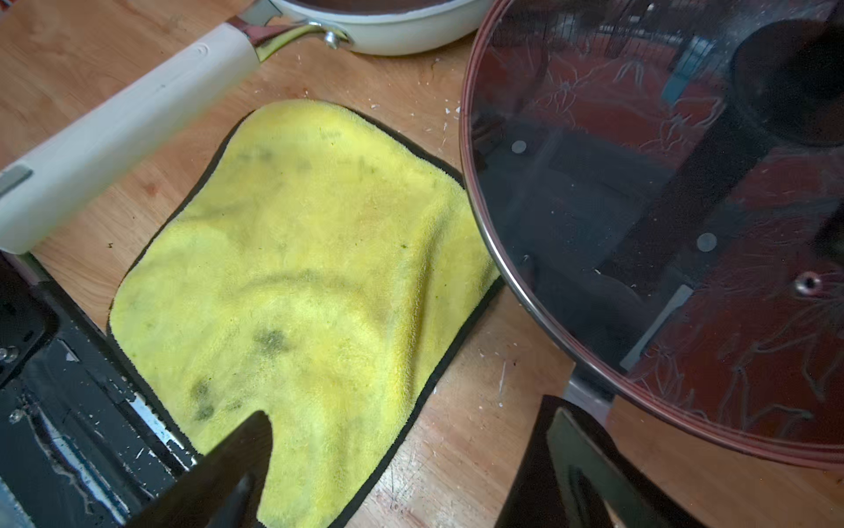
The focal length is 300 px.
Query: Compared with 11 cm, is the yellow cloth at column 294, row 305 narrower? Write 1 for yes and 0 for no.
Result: 0
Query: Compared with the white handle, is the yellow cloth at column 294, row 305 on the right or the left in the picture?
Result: right
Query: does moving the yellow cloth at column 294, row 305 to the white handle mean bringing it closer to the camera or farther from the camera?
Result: closer
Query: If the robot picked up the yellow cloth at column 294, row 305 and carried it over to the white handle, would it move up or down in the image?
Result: up
